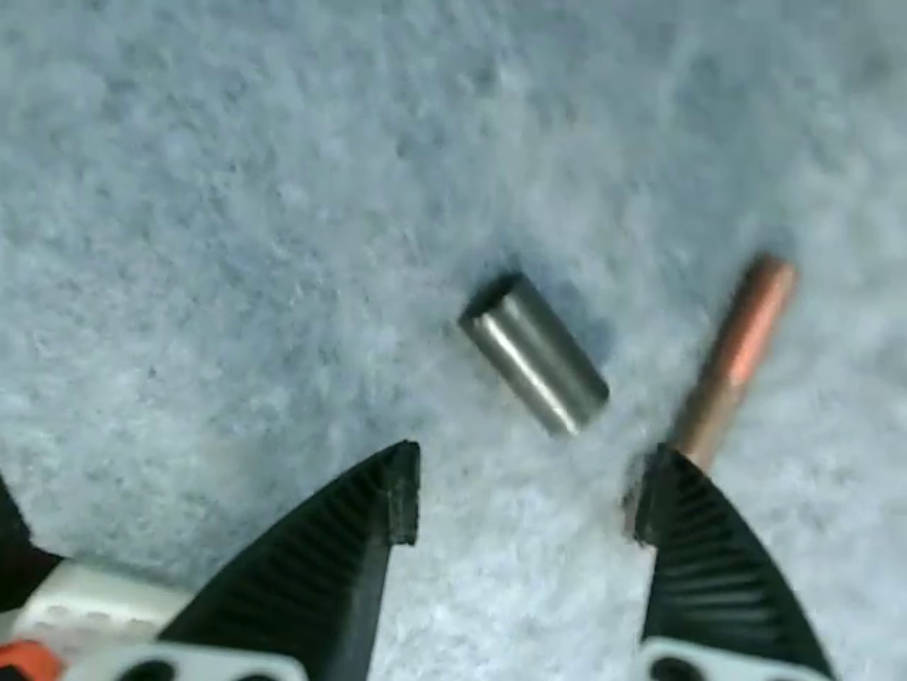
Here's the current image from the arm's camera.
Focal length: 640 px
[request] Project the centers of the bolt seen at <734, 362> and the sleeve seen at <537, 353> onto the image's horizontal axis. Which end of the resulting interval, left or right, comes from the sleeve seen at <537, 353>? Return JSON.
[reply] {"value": "left"}
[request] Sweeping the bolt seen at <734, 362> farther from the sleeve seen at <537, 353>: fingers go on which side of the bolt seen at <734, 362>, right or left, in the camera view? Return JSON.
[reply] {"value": "left"}
